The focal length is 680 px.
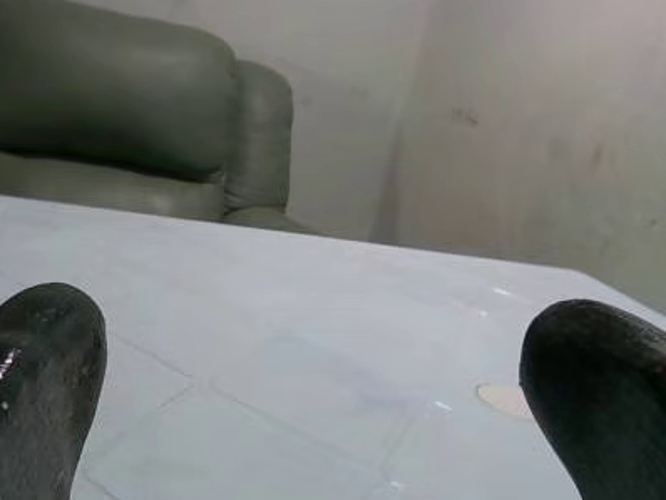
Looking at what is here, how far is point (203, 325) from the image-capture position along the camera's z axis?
1.516ft

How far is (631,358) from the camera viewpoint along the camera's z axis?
0.083 m

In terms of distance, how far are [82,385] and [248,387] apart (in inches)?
12.06

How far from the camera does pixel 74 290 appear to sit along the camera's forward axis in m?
0.097

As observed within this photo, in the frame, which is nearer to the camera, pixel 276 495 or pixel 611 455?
pixel 611 455

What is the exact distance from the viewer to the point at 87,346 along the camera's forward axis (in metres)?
0.090

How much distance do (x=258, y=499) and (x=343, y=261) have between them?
450 millimetres

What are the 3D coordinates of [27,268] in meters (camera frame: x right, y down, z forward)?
(-0.229, 0.014, 0.492)

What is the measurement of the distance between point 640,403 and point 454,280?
0.664 meters

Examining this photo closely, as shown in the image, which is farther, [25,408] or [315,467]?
[315,467]

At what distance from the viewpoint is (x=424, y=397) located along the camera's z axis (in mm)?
435

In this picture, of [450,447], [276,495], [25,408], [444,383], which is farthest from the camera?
[444,383]

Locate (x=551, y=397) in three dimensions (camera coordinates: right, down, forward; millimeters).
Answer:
(31, 21, 98)

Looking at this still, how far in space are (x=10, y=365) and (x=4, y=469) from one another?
0.038ft

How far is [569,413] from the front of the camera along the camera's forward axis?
9.4 cm

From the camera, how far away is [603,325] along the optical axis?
9.3 cm

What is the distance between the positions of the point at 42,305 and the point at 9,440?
0.027m

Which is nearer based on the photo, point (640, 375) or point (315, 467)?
point (640, 375)

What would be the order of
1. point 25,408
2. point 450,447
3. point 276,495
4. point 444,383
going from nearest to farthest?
point 25,408
point 276,495
point 450,447
point 444,383

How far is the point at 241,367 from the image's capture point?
413mm

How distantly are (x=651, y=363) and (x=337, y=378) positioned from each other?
1.179 ft

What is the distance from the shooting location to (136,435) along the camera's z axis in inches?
12.19

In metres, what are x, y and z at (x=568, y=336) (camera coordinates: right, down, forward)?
(0.032, 0.012, 0.096)
